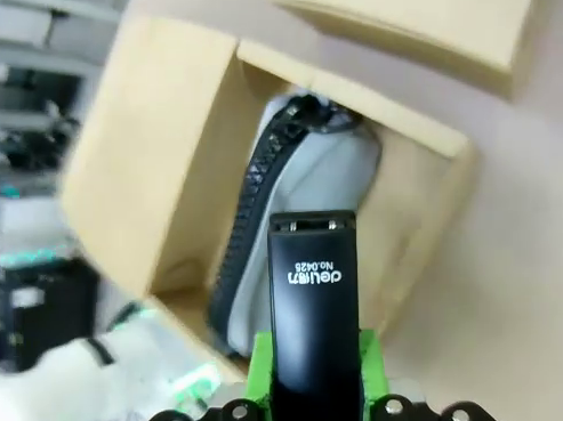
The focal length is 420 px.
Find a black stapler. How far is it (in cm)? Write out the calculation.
Location: (313, 293)
Opposite edges: (273, 359), (359, 357)
Span in pixels = √((359 - 273)² + (359 - 357)²) = 86 px
Real span ≈ 2.6 cm
Distance = focal length · real span / span in pixels = 420 · 2.6 / 86 = 12.7 cm
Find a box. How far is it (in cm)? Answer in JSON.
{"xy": [145, 167], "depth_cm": 34.0}
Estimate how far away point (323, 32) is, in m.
0.328
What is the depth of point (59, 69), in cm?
161.6
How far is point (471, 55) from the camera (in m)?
0.201
